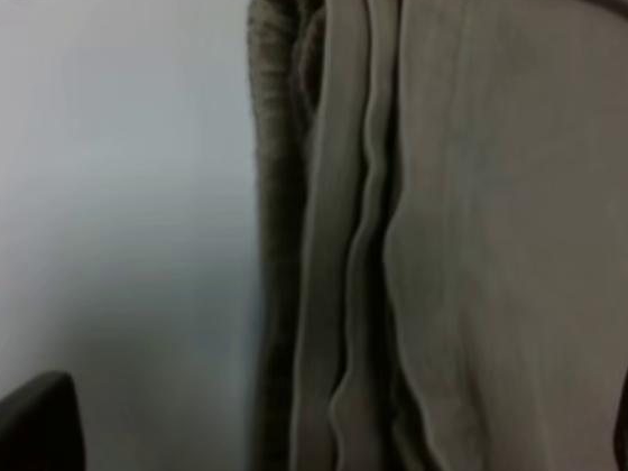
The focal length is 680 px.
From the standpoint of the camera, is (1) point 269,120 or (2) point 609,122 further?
(2) point 609,122

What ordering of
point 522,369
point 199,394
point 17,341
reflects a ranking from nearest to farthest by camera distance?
point 17,341 < point 199,394 < point 522,369

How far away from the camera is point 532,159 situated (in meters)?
0.228

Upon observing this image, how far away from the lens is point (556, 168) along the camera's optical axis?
0.768ft

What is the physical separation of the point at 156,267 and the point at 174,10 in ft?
0.218

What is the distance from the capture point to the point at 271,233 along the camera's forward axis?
7.46 inches

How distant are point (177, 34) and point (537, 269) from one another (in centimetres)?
13.5

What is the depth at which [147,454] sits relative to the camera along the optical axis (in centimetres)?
16.5

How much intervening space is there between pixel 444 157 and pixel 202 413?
0.292 ft

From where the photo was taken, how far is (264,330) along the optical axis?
0.618 ft

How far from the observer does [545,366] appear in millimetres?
223

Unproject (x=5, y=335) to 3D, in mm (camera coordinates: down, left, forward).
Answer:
(21, 65, 146)

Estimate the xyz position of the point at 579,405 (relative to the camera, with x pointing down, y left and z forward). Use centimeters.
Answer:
(5.7, -8.9, 23.0)

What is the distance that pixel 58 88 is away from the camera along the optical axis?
15.7cm

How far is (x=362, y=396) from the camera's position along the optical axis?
6.08 inches

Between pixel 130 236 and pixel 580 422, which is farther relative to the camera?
pixel 580 422

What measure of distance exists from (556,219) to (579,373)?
2.09 inches

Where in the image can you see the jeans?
[451, 233]
